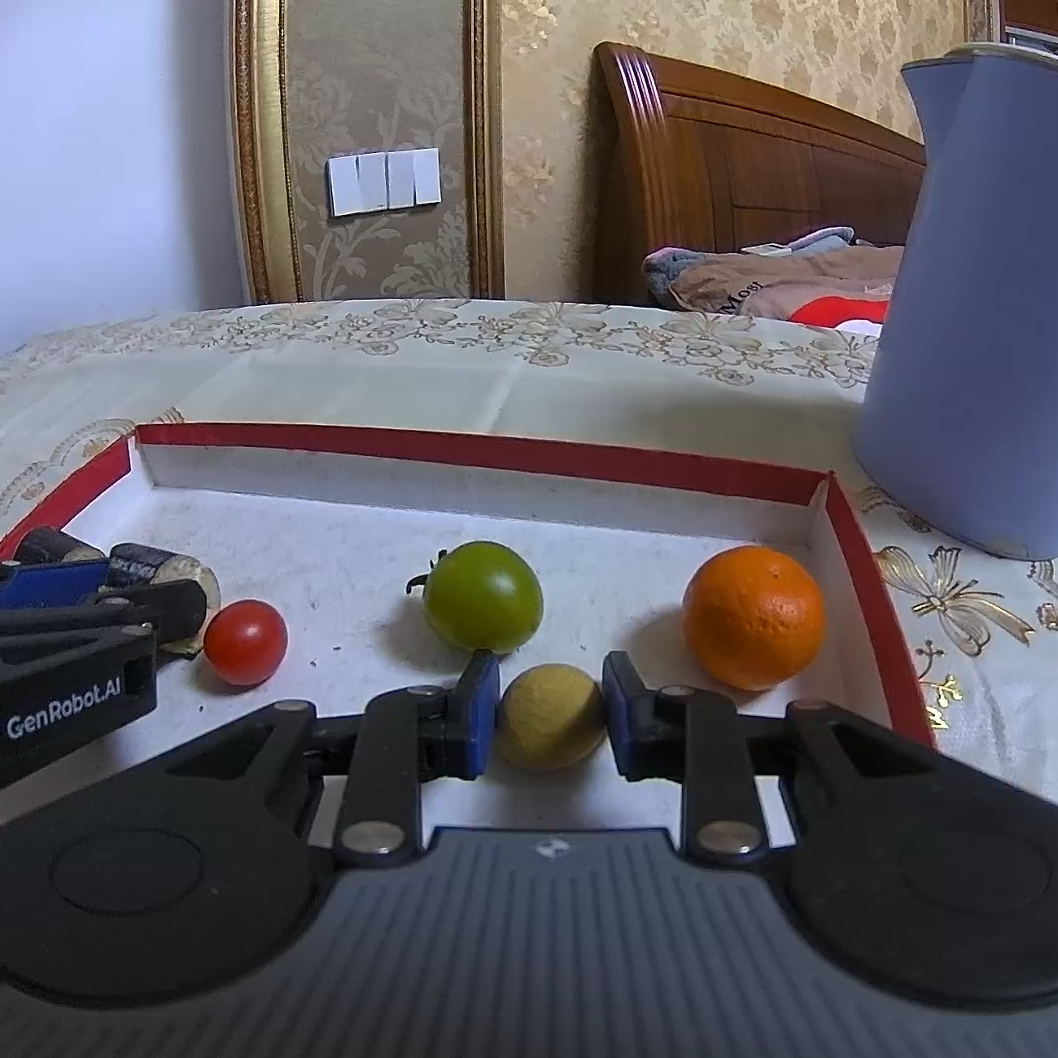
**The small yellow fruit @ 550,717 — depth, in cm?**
12.5 cm

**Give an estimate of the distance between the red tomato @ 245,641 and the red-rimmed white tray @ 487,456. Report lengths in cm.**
11.4 cm

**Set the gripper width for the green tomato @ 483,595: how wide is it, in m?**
0.037 m

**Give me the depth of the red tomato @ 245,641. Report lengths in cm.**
16.3 cm

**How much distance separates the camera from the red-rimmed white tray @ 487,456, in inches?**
9.1 in

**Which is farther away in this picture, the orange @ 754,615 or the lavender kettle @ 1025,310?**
The lavender kettle

